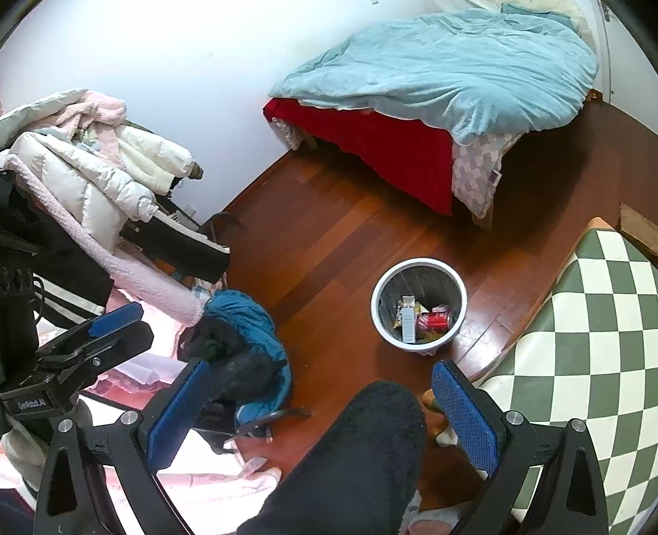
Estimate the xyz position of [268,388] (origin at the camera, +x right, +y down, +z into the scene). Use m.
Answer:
(-0.200, 0.402, 0.805)

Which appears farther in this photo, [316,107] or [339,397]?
[316,107]

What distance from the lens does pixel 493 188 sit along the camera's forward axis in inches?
26.32

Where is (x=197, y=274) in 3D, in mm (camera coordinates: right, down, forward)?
(-534, 22, 996)

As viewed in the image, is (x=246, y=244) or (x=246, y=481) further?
(x=246, y=244)

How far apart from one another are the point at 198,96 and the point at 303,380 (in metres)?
1.72

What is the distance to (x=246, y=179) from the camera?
1813 mm

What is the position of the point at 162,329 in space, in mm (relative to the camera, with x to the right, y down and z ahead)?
(-914, 331, 1233)

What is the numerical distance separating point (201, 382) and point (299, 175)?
1.75 meters

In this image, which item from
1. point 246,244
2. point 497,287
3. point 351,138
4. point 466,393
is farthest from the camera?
point 246,244

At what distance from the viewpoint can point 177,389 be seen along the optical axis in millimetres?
79

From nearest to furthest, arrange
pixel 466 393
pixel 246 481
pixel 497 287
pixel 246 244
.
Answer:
pixel 466 393 → pixel 246 481 → pixel 497 287 → pixel 246 244

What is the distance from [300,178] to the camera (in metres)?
1.68

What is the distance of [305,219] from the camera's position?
1.42 meters

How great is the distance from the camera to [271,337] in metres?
0.96

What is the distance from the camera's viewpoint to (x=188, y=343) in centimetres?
85.4

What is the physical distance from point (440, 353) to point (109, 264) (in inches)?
40.32

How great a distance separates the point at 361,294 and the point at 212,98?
151.1 centimetres

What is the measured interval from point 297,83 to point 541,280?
4.868ft

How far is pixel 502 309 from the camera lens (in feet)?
2.46

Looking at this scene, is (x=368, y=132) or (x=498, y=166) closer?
(x=498, y=166)

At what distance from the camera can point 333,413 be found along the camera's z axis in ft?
2.69

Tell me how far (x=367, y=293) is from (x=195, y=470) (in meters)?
0.90
